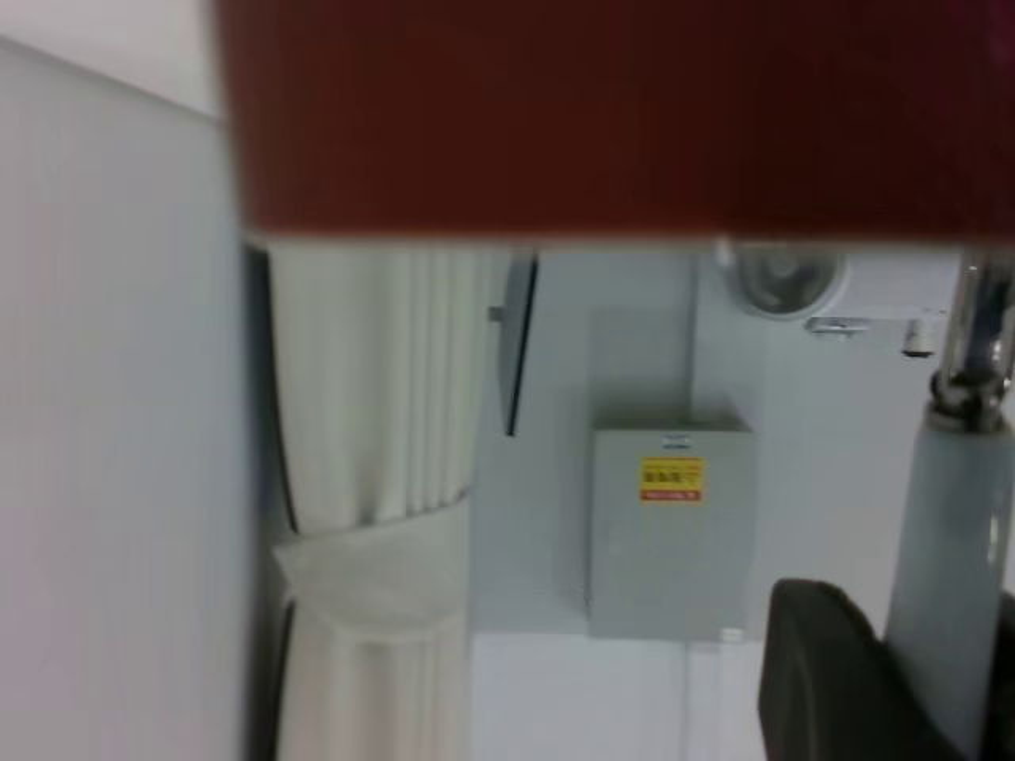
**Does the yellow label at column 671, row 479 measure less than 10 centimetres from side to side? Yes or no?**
No

